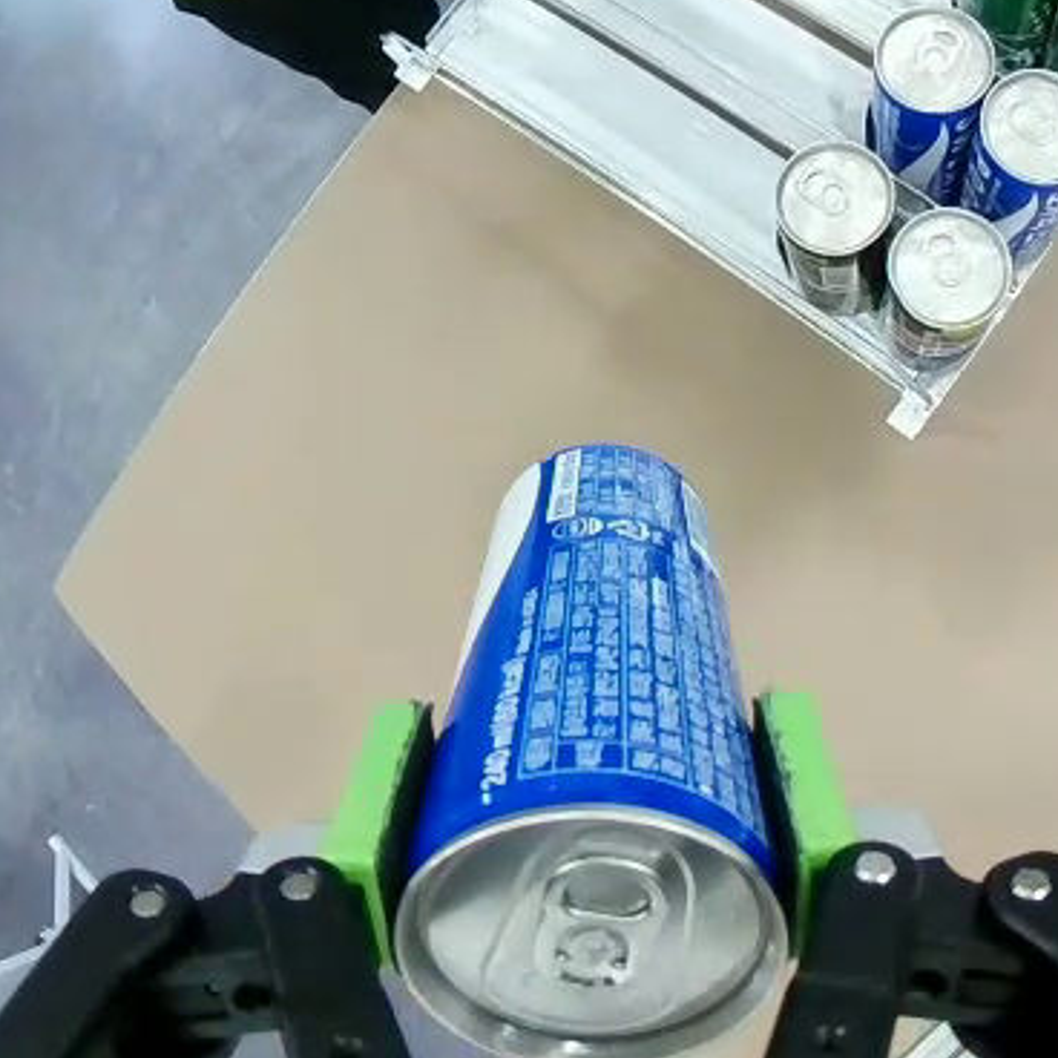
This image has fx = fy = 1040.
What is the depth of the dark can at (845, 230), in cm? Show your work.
True size ~ 4.6 cm
Edges: (780, 230), (889, 230)
Size in pixels = 889 - 780 = 109 px
Distance from the camera = focal length * true size / size in pixels = 1040 * 4.6 / 109 = 43.9 cm
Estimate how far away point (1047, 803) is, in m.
0.485
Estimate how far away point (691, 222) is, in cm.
55.7
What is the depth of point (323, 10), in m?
0.731
